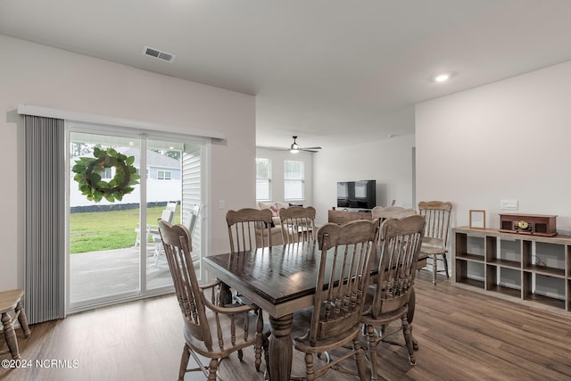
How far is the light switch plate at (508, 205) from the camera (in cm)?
344.3
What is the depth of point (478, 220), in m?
3.68
